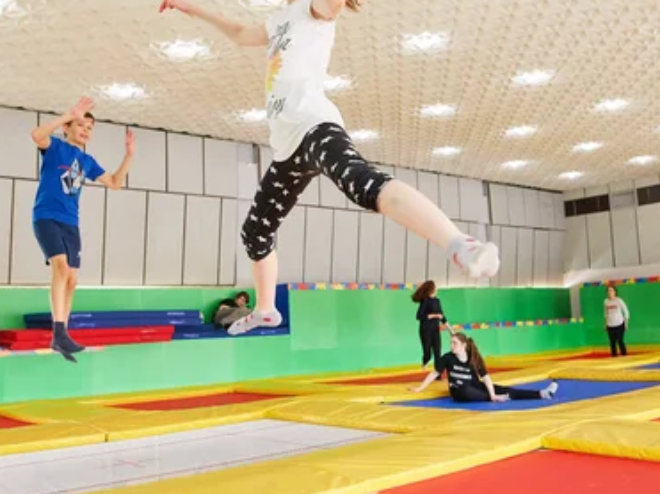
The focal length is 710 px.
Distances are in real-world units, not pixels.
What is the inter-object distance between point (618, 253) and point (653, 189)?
158 centimetres

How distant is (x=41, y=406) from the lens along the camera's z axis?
6.42 meters

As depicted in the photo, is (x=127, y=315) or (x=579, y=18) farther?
(x=127, y=315)

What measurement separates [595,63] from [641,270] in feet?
26.2

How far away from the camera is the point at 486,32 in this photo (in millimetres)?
7439

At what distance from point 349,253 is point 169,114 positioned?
13.9ft

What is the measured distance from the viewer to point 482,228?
48.2 ft

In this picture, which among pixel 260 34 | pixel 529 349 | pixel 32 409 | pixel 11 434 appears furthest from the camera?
pixel 529 349

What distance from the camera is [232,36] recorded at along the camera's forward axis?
116 inches

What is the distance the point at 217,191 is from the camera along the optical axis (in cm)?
1090

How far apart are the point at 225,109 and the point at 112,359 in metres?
3.56

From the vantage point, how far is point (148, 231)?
1014 cm

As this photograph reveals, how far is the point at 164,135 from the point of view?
10453mm

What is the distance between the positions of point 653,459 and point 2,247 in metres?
8.19

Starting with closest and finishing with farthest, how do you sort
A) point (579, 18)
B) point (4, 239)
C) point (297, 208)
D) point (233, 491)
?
point (233, 491)
point (579, 18)
point (4, 239)
point (297, 208)

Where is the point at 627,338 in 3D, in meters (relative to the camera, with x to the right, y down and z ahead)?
(6.26, 1.93, 14.84)

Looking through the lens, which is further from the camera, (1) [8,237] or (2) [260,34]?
(1) [8,237]

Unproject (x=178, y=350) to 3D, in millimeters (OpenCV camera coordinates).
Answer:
(-1944, 1340, 9200)

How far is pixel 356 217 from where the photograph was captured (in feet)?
41.4

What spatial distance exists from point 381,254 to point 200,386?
525cm

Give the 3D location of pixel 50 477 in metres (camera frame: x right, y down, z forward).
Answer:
(-1.18, 0.97, 3.03)

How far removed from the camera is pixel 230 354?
31.8 feet

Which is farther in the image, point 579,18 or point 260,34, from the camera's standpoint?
point 579,18
